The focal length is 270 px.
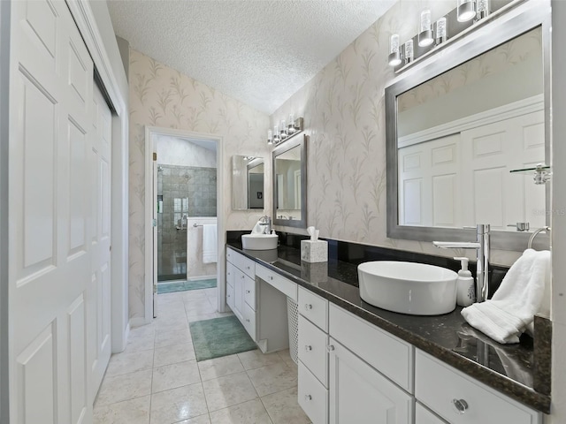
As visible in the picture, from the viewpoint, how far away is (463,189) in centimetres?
120

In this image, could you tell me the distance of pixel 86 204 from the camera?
1243 millimetres

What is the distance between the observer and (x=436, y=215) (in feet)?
4.33

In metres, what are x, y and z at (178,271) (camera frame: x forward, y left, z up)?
(4.57, 1.75, -1.00)

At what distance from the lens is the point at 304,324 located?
1.41 metres

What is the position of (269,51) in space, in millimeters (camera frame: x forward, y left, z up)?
(2178, 109, 1277)

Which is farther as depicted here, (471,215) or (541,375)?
(471,215)

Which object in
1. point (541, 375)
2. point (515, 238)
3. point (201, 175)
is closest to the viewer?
point (541, 375)

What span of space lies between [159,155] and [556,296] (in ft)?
15.9

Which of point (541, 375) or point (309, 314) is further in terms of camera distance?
point (309, 314)

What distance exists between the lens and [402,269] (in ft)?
4.21

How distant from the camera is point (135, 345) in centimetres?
233

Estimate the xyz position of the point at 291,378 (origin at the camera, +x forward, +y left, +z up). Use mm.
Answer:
(1869, -57, -1139)

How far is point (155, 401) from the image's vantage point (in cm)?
165

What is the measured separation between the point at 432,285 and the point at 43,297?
121cm

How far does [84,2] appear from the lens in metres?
1.11

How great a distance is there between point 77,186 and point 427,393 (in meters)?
1.42

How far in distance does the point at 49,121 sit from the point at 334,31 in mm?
1704

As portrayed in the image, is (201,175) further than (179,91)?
Yes

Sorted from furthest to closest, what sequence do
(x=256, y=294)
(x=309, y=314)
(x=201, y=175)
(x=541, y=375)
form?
(x=201, y=175)
(x=256, y=294)
(x=309, y=314)
(x=541, y=375)

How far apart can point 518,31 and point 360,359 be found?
4.34 feet

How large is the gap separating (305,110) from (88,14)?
1.70 meters

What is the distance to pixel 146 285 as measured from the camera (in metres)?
2.70
